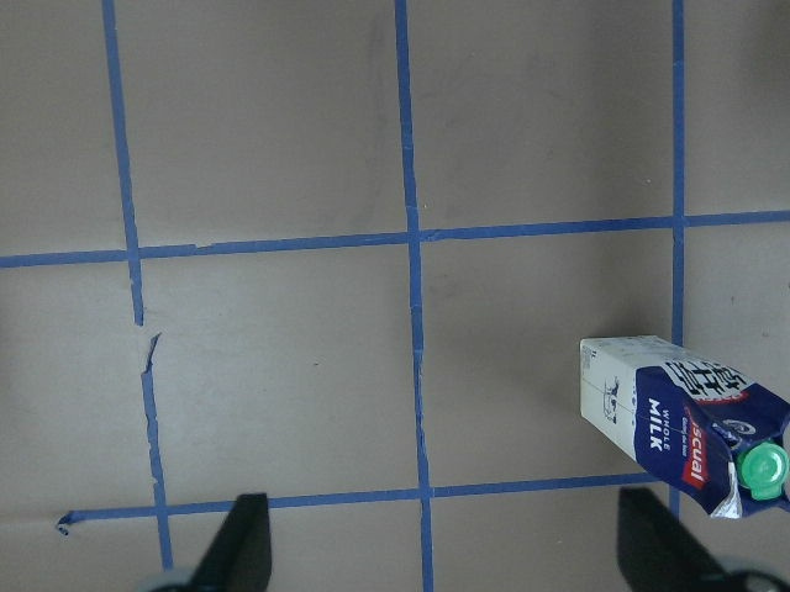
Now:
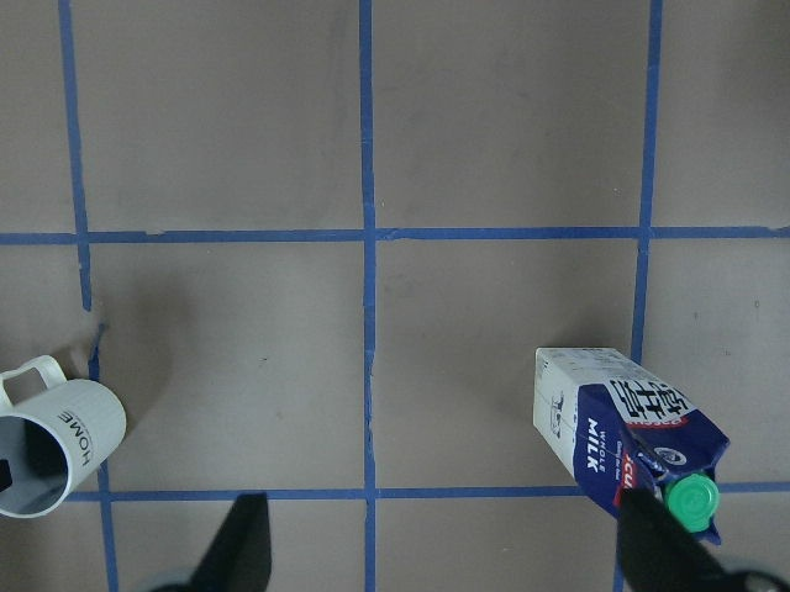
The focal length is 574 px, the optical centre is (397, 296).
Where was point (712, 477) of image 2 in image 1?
[781, 444]
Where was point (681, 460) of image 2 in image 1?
[751, 430]
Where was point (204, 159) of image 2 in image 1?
[250, 172]
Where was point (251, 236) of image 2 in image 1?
[298, 244]
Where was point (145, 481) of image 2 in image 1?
[200, 493]
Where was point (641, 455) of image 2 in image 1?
[715, 426]
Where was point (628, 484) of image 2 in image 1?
[697, 458]
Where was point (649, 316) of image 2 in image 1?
[688, 302]
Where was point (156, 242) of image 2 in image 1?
[205, 254]
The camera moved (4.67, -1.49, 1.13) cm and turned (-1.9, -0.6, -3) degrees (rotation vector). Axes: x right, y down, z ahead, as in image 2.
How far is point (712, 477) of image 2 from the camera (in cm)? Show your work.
Match in image 1: (781, 444)
Lens distortion: small
Without the rotation = (781, 444) rotated by (1.9, 0.6, 3) degrees = (779, 445)
Parallax in x = 779 − 712 = 67 px
Pixels from centre = 779 − 397 = 382 px
Depth = (focal length × move right − pixels from centre × move ahead) / parallax = (574 × 4.67 − 382 × 1.13) / 67 = (2680.58 − 431.66) / 67 = 2248.92 / 67 = 33.6 cm
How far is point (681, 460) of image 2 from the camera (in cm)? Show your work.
Match in image 1: (751, 430)
Lens distortion: small
Without the rotation = (751, 430) rotated by (1.9, 0.6, 3) degrees = (750, 429)
Parallax in x = 750 − 681 = 69 px
Pixels from centre = 750 − 397 = 353 px
Depth = (focal length × move right − pixels from centre × move ahead) / parallax = (574 × 4.67 − 353 × 1.13) / 69 = (2680.58 − 398.89) / 69 = 2281.69 / 69 = 33.1 cm
